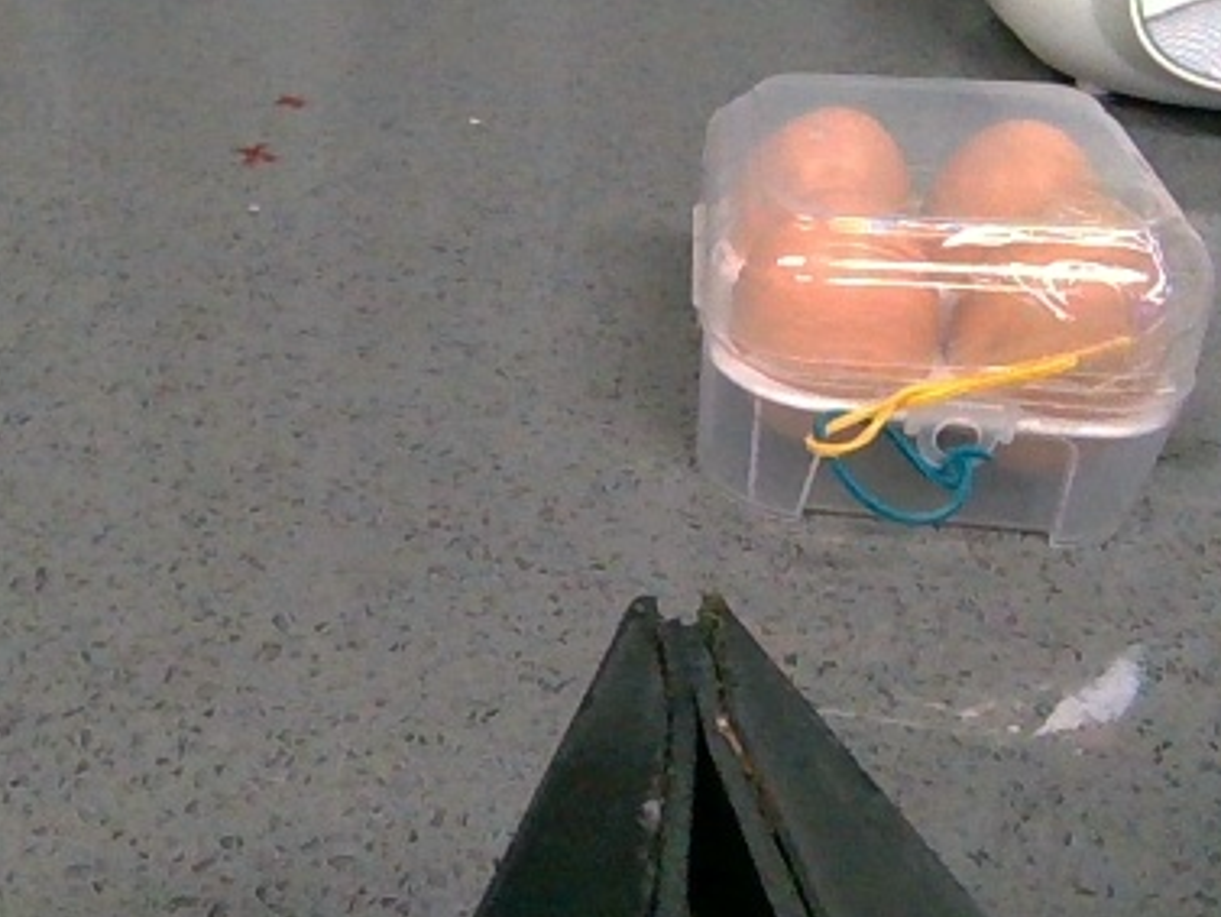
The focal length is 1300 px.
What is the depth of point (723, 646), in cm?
9.3
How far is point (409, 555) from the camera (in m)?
0.256
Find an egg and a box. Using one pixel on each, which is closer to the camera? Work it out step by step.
Egg: pixel (1021, 173), depth: about 28.7 cm
Box: pixel (944, 257), depth: about 24.6 cm
Comparison: 24.6 < 28.7
Answer: box
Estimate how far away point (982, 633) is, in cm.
24.5
